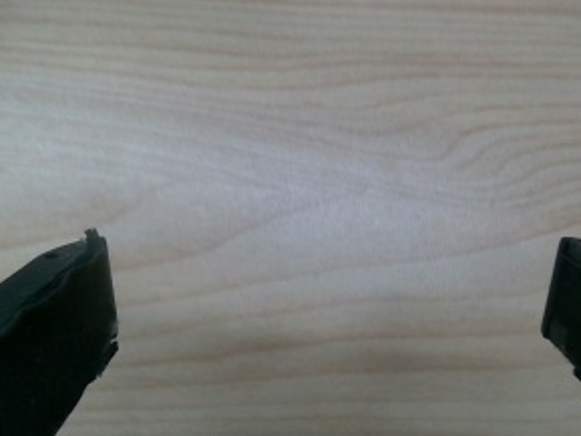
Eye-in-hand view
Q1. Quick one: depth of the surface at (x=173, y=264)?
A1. Approximately 133 millimeters.

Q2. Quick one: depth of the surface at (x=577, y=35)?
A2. Approximately 153 millimeters.

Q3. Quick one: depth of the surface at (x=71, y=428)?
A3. Approximately 124 millimeters.

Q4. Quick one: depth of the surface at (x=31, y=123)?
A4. Approximately 139 millimeters.

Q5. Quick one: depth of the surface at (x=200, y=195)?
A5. Approximately 137 millimeters.

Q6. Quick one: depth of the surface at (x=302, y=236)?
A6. Approximately 136 millimeters.

